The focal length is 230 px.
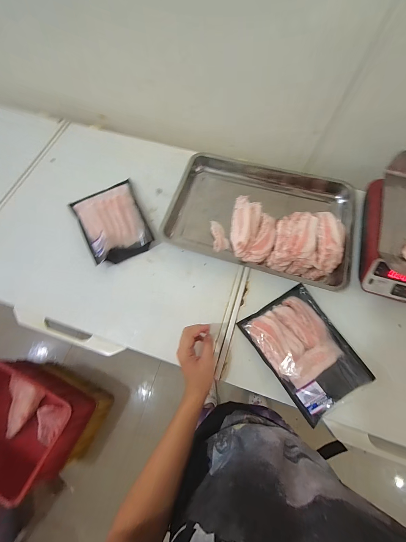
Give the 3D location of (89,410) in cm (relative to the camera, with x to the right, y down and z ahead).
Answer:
(-55.2, 68.0, 113.4)

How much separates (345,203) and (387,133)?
0.771 feet

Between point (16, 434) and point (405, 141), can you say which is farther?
point (16, 434)

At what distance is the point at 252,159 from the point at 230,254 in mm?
385

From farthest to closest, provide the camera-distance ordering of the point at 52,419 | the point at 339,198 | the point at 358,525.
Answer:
the point at 52,419
the point at 339,198
the point at 358,525

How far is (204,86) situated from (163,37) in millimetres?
151

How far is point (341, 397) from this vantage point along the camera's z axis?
19.32 inches

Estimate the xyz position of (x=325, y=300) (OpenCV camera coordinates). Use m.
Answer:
(0.330, 0.079, 0.627)

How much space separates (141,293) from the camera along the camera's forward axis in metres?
0.590

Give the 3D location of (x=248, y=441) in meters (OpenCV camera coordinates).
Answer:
(0.080, 0.299, 0.406)

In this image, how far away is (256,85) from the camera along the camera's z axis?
670mm

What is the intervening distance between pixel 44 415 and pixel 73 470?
0.401 metres

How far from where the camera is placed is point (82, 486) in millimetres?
1247

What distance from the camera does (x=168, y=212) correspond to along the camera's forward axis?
0.624 m

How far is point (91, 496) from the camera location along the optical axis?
1256 mm

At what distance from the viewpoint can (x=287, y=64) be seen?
0.615 m

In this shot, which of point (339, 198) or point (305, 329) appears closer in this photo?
point (305, 329)

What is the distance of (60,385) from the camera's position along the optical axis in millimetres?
1161

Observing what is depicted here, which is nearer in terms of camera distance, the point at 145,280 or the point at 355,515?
the point at 355,515

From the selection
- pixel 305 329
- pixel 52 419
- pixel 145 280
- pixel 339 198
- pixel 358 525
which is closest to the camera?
pixel 358 525

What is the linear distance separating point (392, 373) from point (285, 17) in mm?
880

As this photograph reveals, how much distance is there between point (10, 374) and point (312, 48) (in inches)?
66.77

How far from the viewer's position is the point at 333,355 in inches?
20.32
